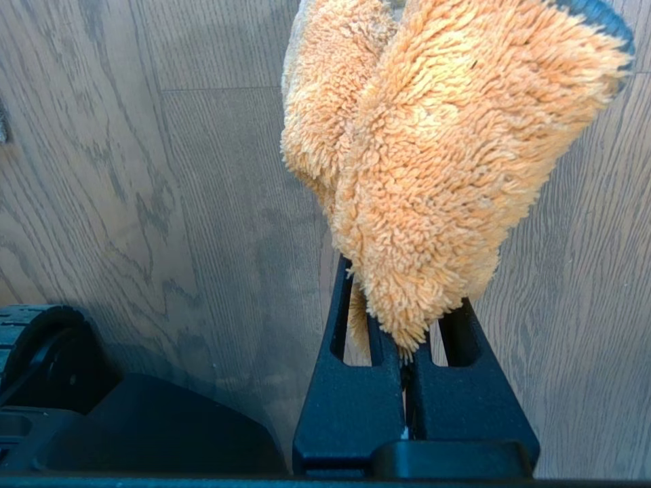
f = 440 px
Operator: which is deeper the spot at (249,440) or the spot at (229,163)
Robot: the spot at (249,440)
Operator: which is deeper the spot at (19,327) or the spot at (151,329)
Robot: the spot at (151,329)
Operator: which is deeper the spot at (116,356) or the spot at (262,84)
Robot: the spot at (116,356)
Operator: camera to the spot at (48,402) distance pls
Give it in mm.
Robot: around 434 millimeters
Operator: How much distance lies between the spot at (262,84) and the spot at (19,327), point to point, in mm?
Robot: around 314 millimeters
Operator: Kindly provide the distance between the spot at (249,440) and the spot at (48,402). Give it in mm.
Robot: around 212 millimeters
